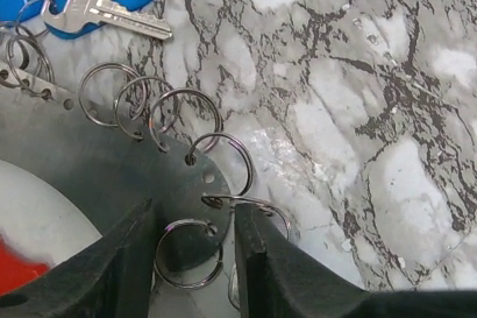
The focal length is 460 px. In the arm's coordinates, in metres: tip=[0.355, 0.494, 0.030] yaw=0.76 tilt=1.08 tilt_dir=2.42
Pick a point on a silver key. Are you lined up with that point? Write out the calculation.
Silver key: at (89, 6)
Going straight down, the gripper lands at: (198, 210)
Error right in the picture ~ -0.042 m
Error up in the picture ~ 0.077 m
Picture right, in the arm's axes = (cos(yaw), sin(yaw)) = (cos(0.76), sin(0.76)) = (0.725, 0.689)
Picture up, in the arm's axes = (-sin(yaw), cos(yaw)) = (-0.689, 0.725)
Move = error right * picture right + error up * picture up = -0.042 * (0.725, 0.689) + 0.077 * (-0.689, 0.725) = (-0.084, 0.027) m
Goal = tip + move = (0.355, 0.494) + (-0.084, 0.027) = (0.271, 0.521) m
Distance to move = sqrt((-0.084)**2 + 0.027**2) = 0.088 m
Lined up (within 0.02 m)? 0.088 >= 0.02, so no
